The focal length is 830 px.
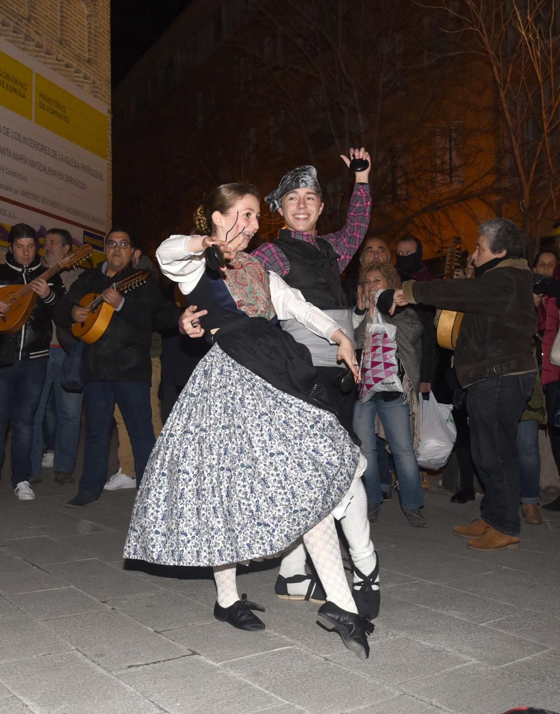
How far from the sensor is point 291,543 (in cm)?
351

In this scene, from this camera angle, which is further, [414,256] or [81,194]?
[81,194]

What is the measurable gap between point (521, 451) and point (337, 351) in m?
3.15

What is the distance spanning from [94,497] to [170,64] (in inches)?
1561

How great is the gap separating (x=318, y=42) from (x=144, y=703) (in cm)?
1679

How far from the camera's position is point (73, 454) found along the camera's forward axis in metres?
8.26

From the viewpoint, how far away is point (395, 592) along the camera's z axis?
14.9ft

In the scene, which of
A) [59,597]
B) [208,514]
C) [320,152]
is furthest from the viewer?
[320,152]

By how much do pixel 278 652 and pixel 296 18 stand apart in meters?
17.2

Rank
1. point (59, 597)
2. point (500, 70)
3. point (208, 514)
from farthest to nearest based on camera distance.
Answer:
point (500, 70), point (59, 597), point (208, 514)

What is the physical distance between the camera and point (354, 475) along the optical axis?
372cm

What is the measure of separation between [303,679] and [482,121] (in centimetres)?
1950

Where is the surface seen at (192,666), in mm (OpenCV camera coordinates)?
(-353, 1258, 3385)

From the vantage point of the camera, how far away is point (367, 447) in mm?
6590

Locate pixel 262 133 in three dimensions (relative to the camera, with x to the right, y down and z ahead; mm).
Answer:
(-483, -6173, 23016)

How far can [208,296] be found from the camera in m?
3.81

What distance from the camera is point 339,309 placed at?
14.4ft

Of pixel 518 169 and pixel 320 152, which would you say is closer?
pixel 518 169

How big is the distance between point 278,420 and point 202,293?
2.27 feet

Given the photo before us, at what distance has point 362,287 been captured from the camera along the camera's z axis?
6785mm

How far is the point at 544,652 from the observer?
357cm

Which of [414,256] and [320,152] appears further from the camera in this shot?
[320,152]

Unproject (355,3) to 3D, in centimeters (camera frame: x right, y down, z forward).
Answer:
(159, -747, 1762)
